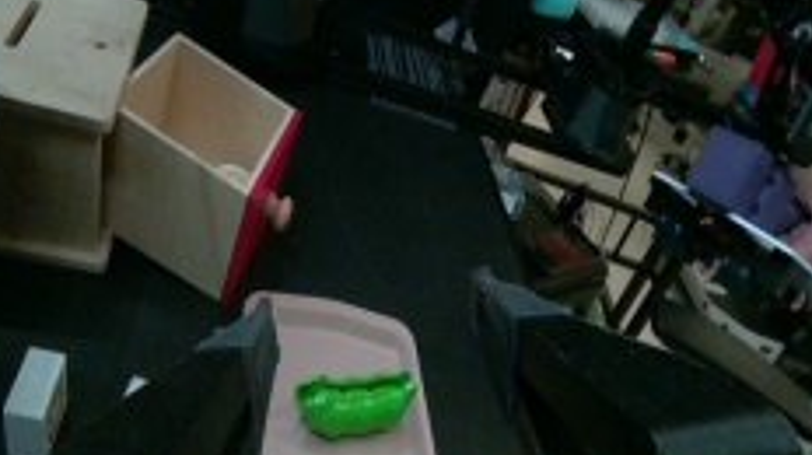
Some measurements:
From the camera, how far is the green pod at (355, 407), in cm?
38.9 cm.

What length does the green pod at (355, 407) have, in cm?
7.8 cm.

